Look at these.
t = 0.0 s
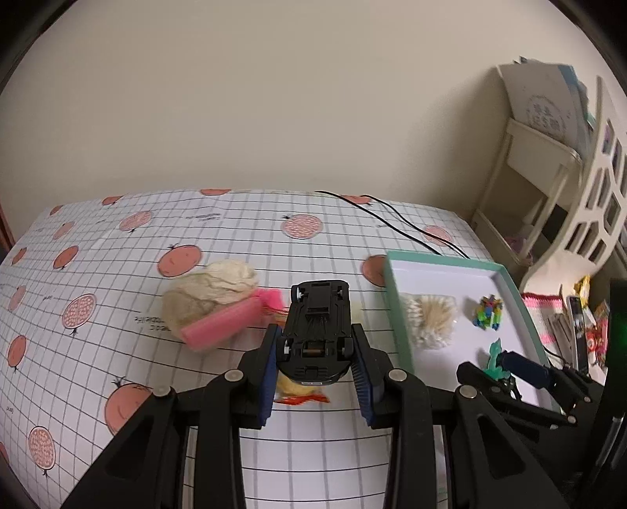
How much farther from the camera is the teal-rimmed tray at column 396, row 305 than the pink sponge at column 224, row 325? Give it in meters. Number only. 0.063
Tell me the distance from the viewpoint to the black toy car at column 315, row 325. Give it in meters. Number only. 0.120
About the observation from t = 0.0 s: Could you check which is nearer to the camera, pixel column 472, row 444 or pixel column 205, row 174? pixel column 472, row 444
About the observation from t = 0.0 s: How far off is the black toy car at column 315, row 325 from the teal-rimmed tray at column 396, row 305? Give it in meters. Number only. 0.169
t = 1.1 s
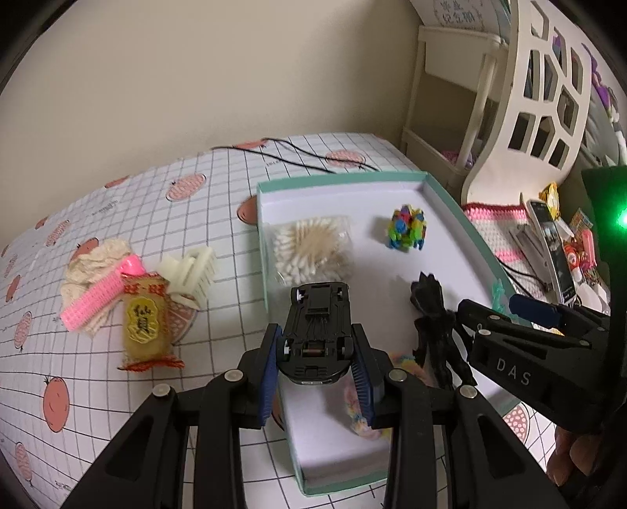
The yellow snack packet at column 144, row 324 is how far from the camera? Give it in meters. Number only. 0.151
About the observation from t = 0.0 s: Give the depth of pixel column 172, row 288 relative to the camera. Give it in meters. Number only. 0.229
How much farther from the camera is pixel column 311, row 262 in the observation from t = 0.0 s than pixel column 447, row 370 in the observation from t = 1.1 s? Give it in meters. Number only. 0.178
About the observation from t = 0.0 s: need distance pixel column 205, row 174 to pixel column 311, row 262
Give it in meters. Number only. 0.337
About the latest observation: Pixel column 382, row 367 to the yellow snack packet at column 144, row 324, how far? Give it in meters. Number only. 0.172
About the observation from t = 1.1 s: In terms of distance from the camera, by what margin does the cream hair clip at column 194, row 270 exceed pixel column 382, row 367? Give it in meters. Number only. 0.103
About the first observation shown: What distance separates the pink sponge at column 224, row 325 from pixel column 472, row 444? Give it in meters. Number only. 0.197
